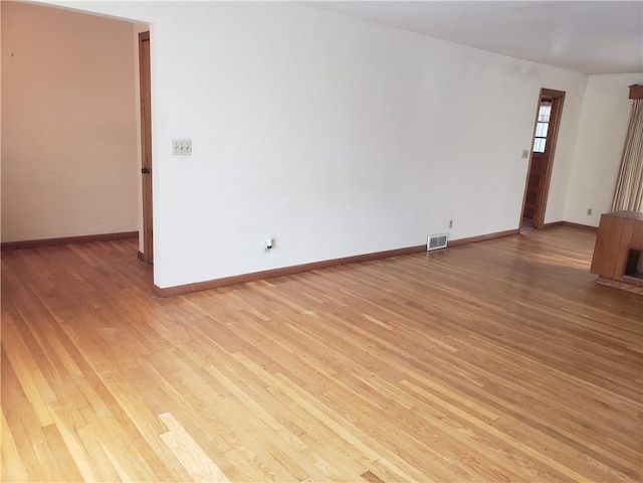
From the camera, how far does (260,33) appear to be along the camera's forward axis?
154 inches

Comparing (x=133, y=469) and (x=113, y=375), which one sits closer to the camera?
(x=133, y=469)

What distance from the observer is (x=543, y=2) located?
352 centimetres

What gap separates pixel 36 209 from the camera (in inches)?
199

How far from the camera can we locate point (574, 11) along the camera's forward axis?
3734mm

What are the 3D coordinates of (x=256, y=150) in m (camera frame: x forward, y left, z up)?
(4.12, 0.57, 0.80)

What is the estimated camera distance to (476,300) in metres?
4.24

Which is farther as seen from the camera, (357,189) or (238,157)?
(357,189)

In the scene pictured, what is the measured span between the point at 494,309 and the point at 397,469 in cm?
235

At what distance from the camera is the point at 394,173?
209 inches

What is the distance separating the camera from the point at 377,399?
8.43 ft

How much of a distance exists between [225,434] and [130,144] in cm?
433

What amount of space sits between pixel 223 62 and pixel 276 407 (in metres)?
2.69

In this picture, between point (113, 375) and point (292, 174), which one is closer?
point (113, 375)

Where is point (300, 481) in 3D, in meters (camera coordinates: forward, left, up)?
(1.94, 0.09, -0.99)

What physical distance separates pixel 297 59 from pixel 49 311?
288cm

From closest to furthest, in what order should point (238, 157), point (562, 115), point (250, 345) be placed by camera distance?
point (250, 345) < point (238, 157) < point (562, 115)

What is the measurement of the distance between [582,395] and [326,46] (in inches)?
137

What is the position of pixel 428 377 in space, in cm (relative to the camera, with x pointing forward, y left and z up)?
(284, -65, -82)

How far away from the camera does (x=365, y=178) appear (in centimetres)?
504

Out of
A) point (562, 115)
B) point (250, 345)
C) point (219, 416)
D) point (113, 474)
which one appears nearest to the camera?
point (113, 474)

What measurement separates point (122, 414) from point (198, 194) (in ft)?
6.48

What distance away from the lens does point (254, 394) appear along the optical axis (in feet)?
8.34
